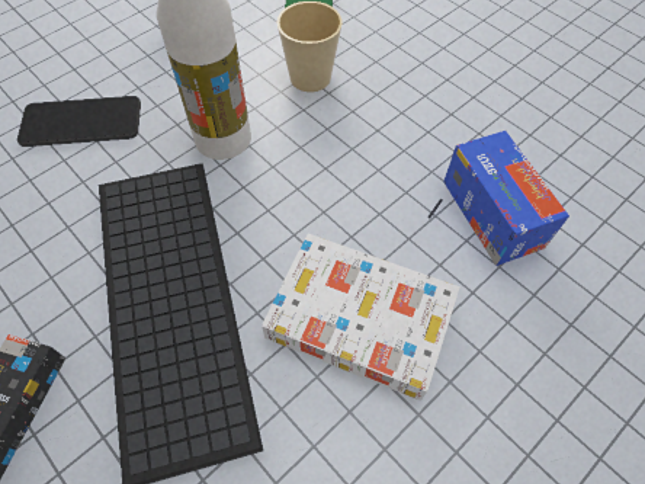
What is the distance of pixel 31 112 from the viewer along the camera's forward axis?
0.70m

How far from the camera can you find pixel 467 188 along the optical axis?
59.9 cm

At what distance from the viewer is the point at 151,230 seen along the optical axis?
1.943 ft

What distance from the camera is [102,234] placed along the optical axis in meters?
0.59

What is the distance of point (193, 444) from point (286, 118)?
0.44 metres

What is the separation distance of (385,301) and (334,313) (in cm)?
5.4

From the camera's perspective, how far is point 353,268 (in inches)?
21.54

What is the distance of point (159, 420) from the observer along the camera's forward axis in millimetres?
481

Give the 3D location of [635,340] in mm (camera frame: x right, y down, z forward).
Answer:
(334, 106, 545)

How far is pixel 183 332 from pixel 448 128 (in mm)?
437

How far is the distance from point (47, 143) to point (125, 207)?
0.17 meters

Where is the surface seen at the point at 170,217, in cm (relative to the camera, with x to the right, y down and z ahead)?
(-18.0, -2.9, 60.2)

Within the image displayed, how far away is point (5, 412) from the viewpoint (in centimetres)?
46.5

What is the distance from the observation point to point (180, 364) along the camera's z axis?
510mm
